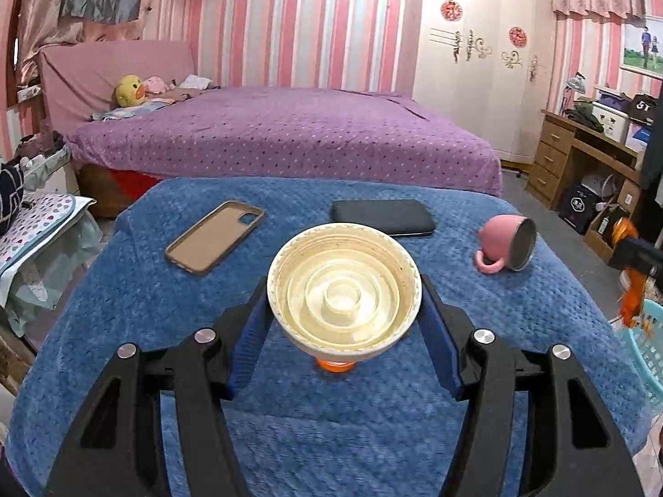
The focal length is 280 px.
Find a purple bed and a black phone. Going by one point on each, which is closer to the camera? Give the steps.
Purple bed: pixel (288, 136), depth ≈ 99.4 cm
Black phone: pixel (382, 218), depth ≈ 42.0 cm
Depths: 42.0 < 99.4
Closer: black phone
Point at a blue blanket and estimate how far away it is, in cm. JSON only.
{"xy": [172, 306], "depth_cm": 24.6}
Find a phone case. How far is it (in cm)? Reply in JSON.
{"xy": [215, 236], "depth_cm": 35.4}
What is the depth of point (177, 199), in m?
0.413
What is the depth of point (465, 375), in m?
0.063
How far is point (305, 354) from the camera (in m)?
0.231
